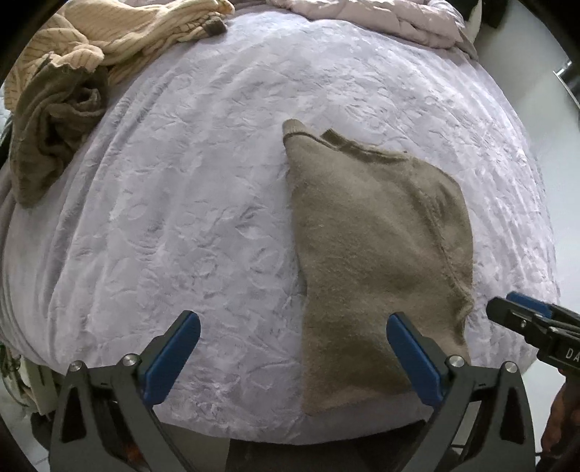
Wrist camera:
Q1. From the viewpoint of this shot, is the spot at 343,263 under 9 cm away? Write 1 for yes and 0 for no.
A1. 0

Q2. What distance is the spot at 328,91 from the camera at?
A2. about 28.7 cm

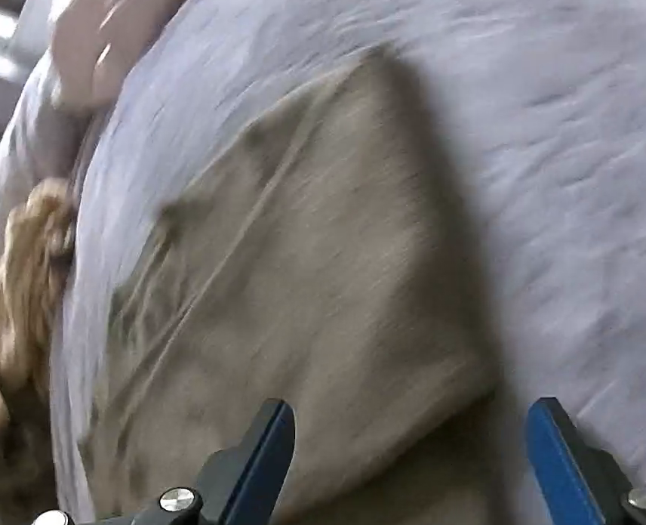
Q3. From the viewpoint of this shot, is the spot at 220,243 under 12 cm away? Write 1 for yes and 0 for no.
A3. 0

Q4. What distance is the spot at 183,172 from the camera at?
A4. about 33.8 cm

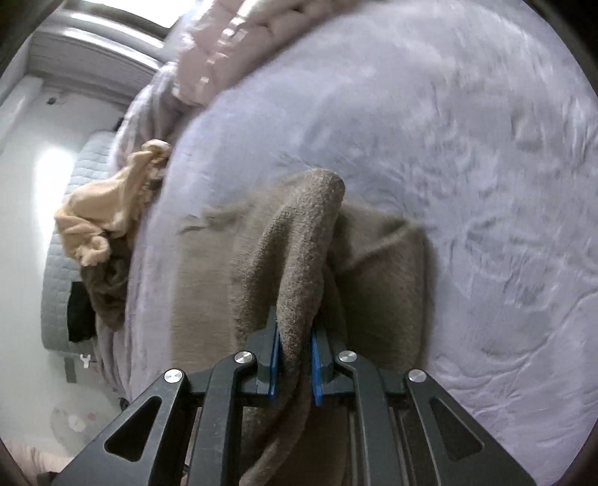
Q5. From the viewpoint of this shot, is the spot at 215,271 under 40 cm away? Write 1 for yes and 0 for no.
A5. 1

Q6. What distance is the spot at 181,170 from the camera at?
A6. about 42.4 cm

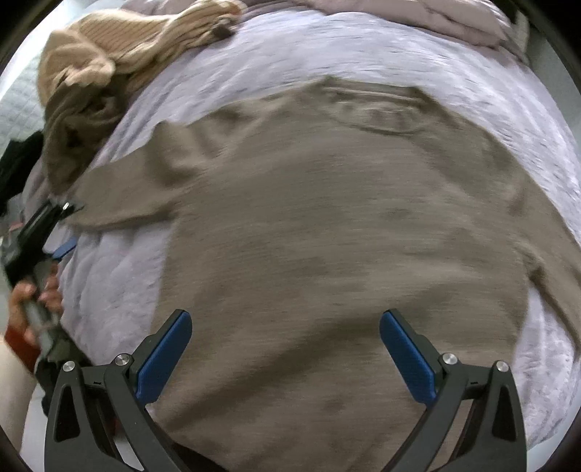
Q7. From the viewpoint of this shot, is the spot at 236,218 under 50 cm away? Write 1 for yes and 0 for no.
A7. 1

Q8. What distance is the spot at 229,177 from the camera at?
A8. about 22.0 cm

